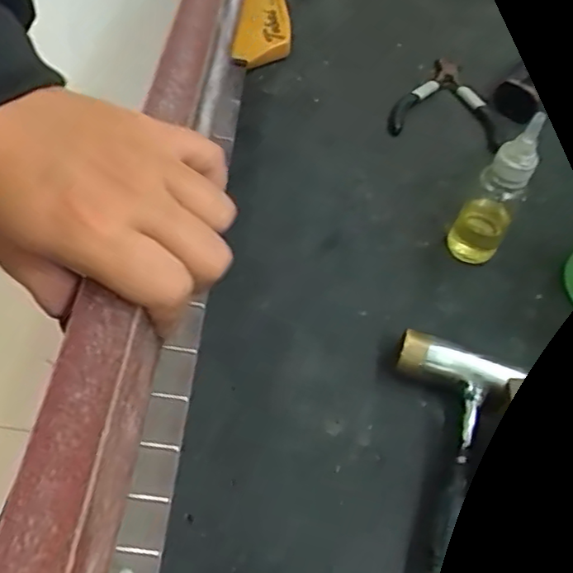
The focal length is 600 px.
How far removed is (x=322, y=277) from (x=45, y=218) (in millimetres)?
173

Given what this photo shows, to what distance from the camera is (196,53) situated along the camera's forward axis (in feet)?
1.07

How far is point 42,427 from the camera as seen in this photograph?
8.22 inches

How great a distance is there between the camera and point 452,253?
0.37 m

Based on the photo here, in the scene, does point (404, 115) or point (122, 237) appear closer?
point (122, 237)

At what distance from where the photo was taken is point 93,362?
22.2 centimetres

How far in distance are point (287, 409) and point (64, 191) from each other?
152 millimetres

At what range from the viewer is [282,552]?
0.27m

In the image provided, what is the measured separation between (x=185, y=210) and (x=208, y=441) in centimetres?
11.5

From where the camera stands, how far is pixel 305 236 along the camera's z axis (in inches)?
14.44

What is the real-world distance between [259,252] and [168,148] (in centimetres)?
10.8

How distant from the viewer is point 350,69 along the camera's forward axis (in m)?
0.47

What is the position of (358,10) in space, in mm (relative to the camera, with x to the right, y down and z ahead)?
(61, -233, 508)

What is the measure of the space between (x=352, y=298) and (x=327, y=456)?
0.10m

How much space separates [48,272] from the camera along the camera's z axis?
0.834 feet

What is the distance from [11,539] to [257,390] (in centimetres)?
14.4

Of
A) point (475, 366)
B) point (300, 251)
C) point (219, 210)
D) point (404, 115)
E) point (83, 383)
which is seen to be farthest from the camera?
point (404, 115)

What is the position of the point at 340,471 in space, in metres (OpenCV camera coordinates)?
(0.026, 0.088, 0.287)

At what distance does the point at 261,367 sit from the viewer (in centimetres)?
31.6

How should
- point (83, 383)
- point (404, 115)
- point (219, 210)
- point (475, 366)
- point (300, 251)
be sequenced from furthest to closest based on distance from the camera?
point (404, 115) → point (300, 251) → point (475, 366) → point (219, 210) → point (83, 383)

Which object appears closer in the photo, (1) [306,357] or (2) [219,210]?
(2) [219,210]

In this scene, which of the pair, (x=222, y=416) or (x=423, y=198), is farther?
(x=423, y=198)

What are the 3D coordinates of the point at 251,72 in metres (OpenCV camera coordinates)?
(-0.026, -0.157, 0.441)
